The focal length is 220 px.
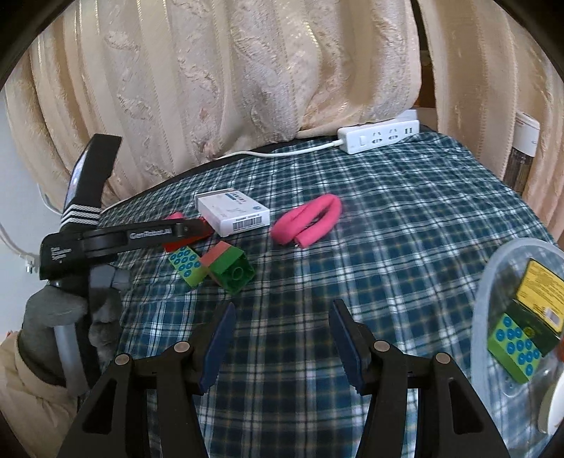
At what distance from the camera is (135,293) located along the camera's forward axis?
0.233 meters

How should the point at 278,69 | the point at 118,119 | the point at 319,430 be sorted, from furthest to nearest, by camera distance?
the point at 118,119, the point at 278,69, the point at 319,430

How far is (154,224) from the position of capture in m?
0.142

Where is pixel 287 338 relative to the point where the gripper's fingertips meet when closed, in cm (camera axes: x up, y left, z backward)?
(-3.4, -0.2, -3.0)

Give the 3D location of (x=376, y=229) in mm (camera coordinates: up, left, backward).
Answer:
(19, -97, -210)

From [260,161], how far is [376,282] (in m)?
0.331

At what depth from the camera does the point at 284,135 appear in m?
0.399

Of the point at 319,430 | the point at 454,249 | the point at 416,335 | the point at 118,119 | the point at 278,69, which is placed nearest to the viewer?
the point at 319,430

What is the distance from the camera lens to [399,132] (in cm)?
33.3

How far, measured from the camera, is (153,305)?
210mm

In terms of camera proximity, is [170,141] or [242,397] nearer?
[242,397]

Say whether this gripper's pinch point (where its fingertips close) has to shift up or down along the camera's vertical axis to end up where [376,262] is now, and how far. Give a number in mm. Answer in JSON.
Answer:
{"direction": "up", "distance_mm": 23}

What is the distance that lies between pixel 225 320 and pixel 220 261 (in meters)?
0.095

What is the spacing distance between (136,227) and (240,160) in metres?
0.357

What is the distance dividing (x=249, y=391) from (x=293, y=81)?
1.419 feet

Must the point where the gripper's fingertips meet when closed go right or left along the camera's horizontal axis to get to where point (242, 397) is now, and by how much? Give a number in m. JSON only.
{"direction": "left", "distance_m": 0.031}

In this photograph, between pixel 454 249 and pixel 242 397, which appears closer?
pixel 242 397

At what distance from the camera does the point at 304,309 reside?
17.3cm

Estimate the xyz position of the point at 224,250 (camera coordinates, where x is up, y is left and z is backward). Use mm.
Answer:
(-3, 55, -198)

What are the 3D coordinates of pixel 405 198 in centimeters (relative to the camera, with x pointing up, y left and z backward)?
(6.0, -14.9, -23.2)

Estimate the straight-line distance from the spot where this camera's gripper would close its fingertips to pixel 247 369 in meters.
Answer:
0.067

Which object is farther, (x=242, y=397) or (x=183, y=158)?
(x=183, y=158)

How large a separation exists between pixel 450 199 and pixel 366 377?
26.2 centimetres

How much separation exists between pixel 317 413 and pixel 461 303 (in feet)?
0.468

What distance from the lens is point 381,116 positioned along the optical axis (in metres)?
0.302

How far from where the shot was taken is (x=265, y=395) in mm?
131

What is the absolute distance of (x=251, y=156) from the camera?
0.438m
